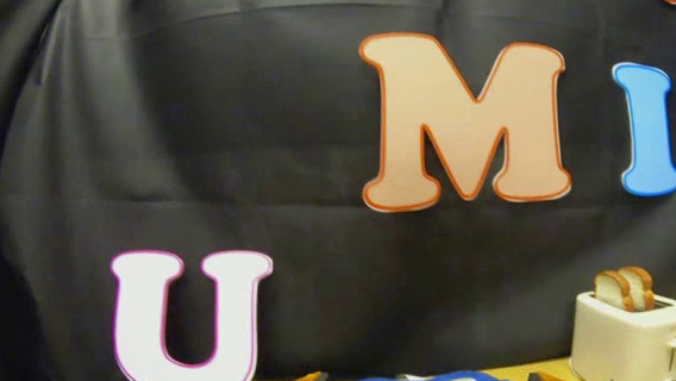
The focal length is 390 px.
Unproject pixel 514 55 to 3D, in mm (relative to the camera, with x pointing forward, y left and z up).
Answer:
(547, -279, 263)

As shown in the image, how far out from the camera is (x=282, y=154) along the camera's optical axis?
57.2 centimetres

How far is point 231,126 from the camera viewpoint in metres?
0.577

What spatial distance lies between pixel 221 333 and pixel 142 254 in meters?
0.212

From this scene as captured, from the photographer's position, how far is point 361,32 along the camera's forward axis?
570 millimetres

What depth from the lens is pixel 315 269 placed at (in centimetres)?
57.0

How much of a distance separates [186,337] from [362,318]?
1.029ft

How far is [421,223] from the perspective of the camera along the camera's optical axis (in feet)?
1.809

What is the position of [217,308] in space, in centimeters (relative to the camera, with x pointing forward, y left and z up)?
(54.3, 19.5, -19.8)

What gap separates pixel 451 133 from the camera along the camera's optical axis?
543 millimetres

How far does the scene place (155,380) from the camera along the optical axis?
0.475 metres

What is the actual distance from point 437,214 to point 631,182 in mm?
366

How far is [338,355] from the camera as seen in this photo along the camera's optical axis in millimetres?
571

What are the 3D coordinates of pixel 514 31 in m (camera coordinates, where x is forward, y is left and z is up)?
(0.563, -0.290, 0.326)

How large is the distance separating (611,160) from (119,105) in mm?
877

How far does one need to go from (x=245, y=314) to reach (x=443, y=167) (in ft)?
1.270

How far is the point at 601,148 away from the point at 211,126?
25.67 inches

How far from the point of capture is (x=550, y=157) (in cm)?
53.5
